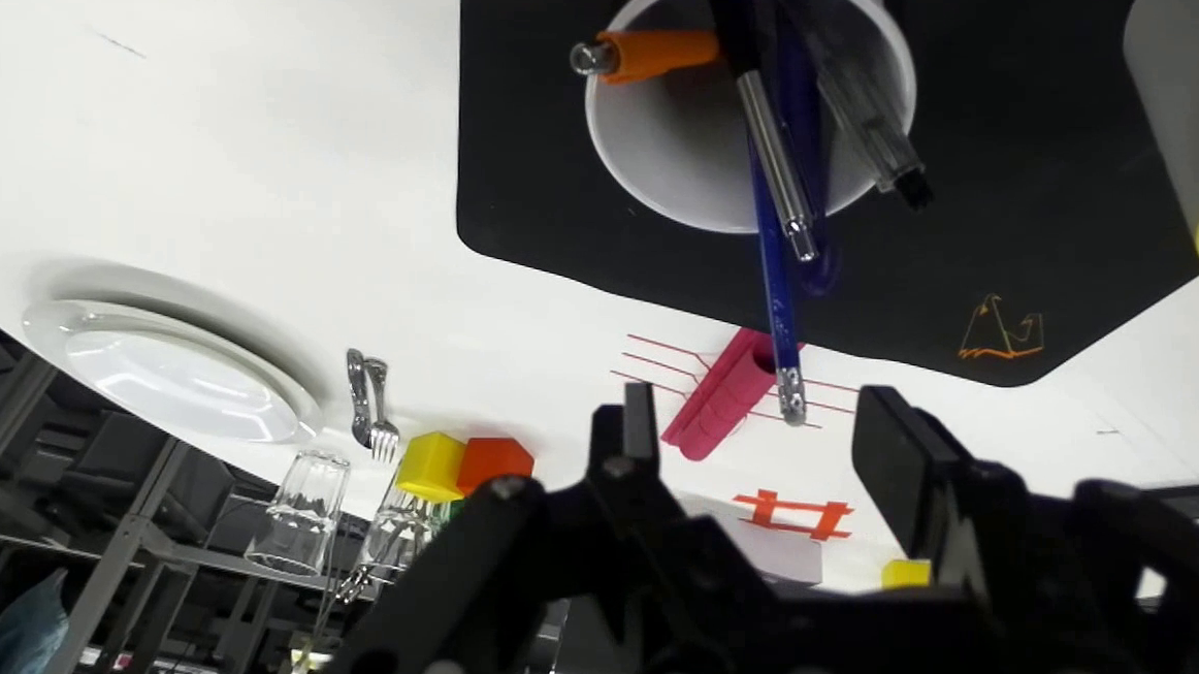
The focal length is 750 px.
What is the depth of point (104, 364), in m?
0.66
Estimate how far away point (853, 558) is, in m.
0.82
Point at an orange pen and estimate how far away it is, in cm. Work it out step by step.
Location: (660, 54)
Opposite edges: (645, 30), (646, 79)
Apparent size = √((646 − 645)² + (79 − 30)²) = 49 px
True size ≈ 1.2 cm
Distance from the camera = focal length × true size / apparent size = 750 × 1.2 / 49 = 18.4 cm
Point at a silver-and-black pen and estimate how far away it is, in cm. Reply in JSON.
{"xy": [771, 145], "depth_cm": 22.1}
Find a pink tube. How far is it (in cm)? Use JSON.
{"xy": [722, 399], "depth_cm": 52.3}
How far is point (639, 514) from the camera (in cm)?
11.1
